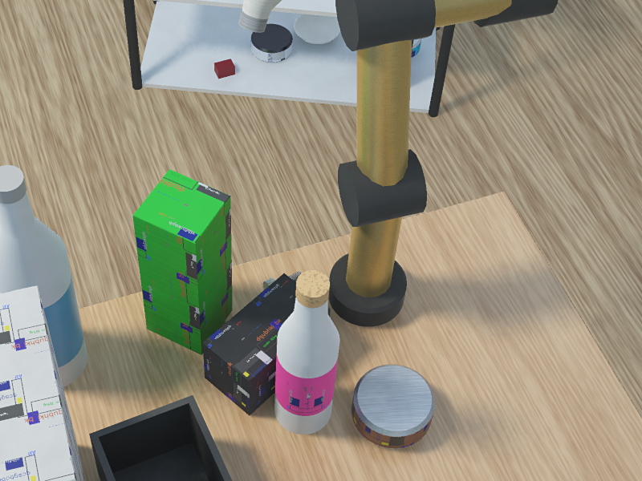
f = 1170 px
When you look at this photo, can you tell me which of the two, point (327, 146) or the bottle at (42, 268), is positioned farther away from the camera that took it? The farther one is point (327, 146).
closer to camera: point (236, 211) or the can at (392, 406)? Pretty sure it's the can at (392, 406).
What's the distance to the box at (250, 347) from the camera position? Around 1.19 m.
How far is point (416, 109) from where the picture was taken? Its depth is about 2.34 m.
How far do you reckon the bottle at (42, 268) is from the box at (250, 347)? It's about 0.23 m.
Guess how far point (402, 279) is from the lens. It's about 1.30 m away.
